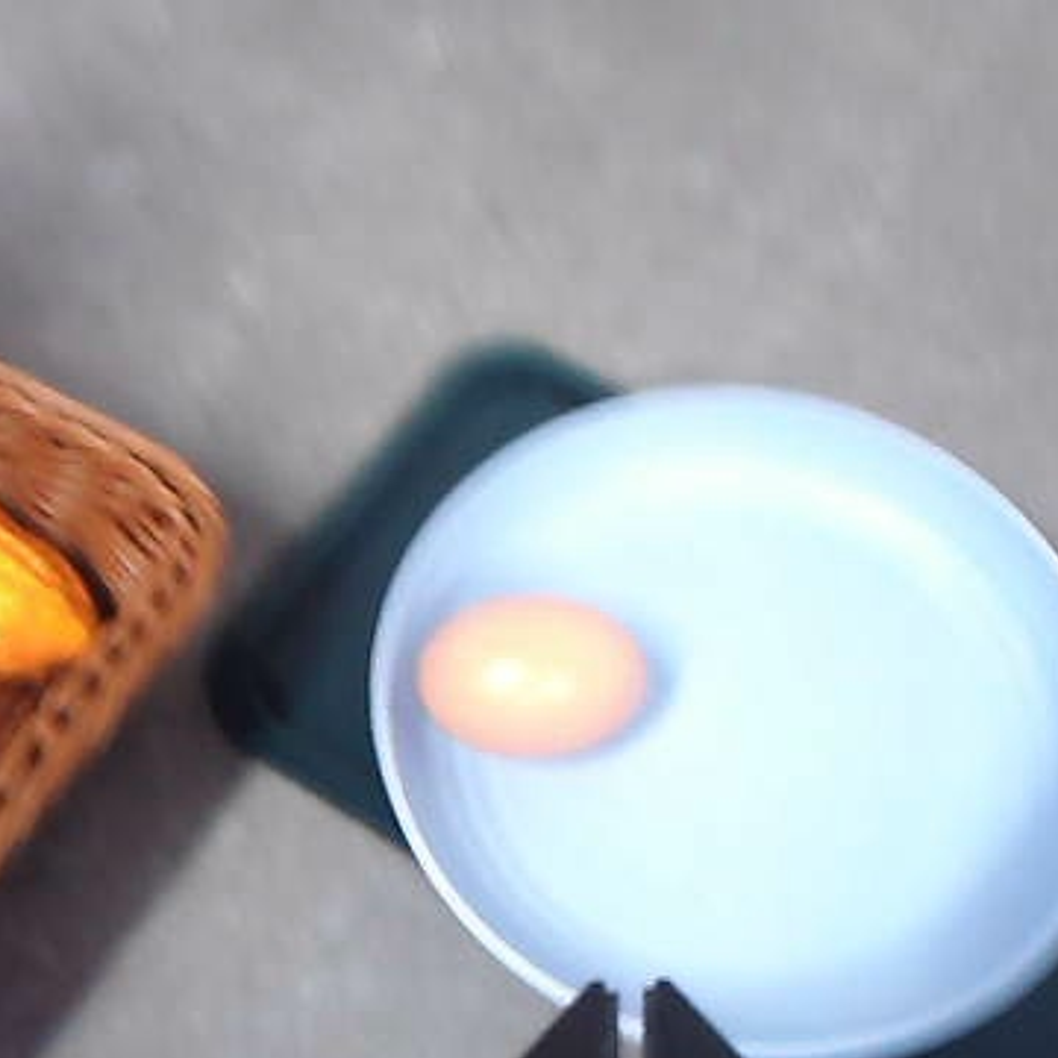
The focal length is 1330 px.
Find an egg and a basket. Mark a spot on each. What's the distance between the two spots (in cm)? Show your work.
Egg: pixel (530, 674), depth ≈ 33.9 cm
Basket: pixel (22, 747), depth ≈ 29.7 cm
Difference across the image ≈ 11.1 cm
Depth difference = 33.9 − 29.7 = 4.2 cm
Total distance = √(difference across the image² + depth difference²) = √(11.1² + 4.2²) = 11.9 cm
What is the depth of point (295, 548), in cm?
39.1
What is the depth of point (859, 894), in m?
0.356
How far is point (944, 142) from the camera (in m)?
0.507
